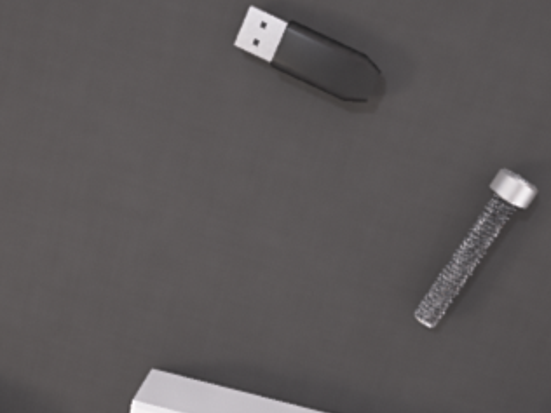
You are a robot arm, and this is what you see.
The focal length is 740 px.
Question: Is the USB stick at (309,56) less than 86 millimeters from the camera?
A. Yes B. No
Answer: B. No

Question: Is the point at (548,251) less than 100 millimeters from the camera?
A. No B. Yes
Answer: A. No

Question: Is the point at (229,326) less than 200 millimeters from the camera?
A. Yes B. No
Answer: B. No

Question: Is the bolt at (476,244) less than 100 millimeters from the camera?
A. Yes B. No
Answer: B. No

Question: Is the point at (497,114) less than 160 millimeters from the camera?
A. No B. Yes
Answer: A. No

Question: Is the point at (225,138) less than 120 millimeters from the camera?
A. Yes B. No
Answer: B. No

